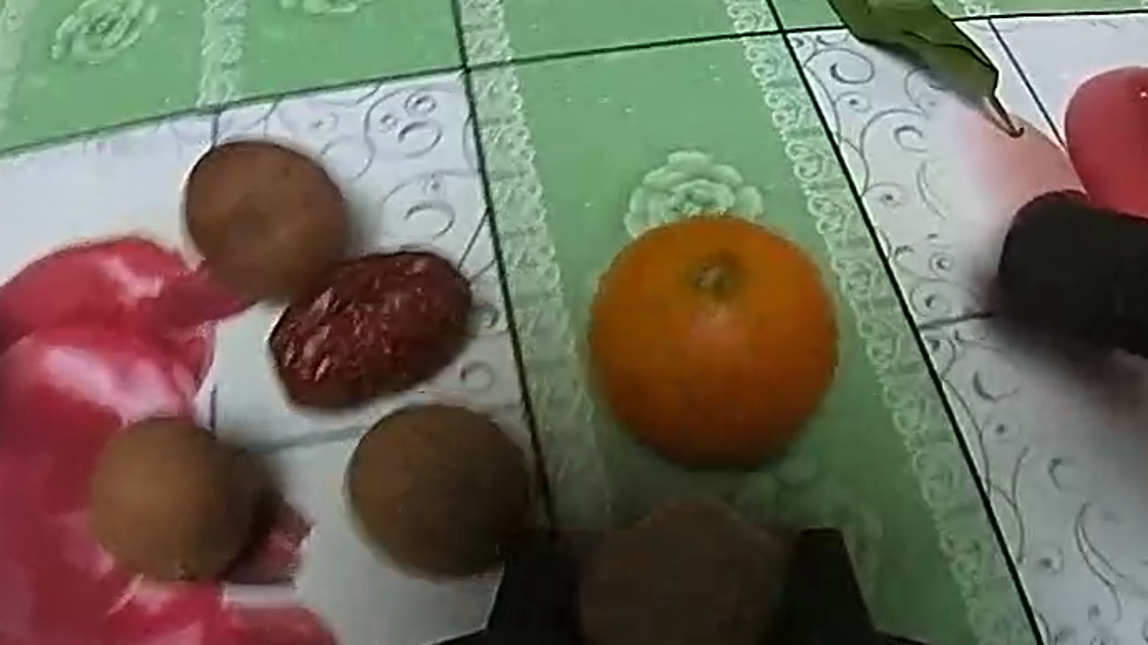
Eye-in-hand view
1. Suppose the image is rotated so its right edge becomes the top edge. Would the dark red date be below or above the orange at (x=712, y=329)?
below
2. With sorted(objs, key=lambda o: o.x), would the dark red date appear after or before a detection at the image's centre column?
before
